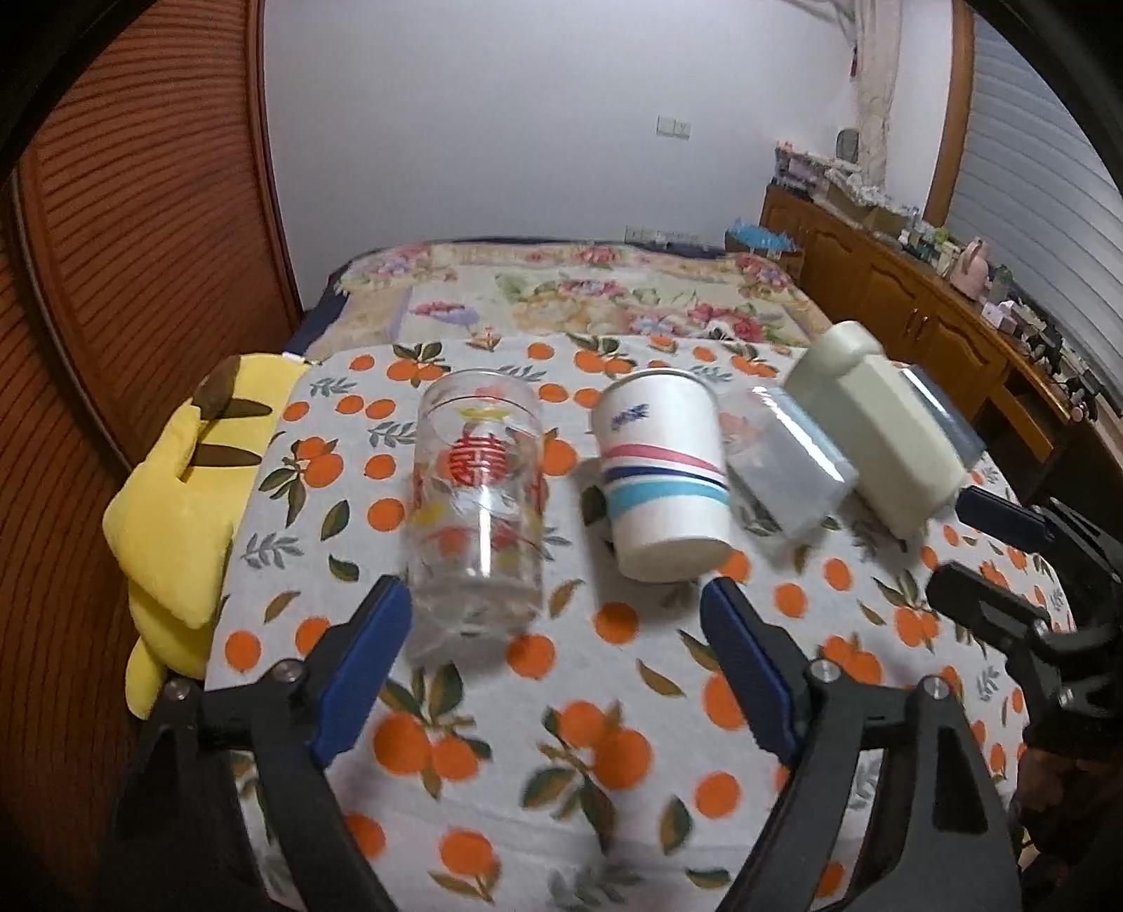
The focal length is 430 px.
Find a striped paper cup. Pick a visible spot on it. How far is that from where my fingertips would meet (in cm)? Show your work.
Where the fingertips would meet: pixel (557, 578), depth ≈ 13.1 cm
Striped paper cup: pixel (657, 428), depth ≈ 18.5 cm
Forward = object depth − fingertip depth = 18.5 − 13.1 = 5.4 cm
Right of the fingertips ≈ 4.4 cm
Down from the fingertips ≈ -5.1 cm
Distance = √(forward² + right² + down²) = √(5.4² + 4.4² + (-5.1)²) = 8.6 cm
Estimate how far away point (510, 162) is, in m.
1.58
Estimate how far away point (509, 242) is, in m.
1.20
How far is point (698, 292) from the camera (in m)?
1.07
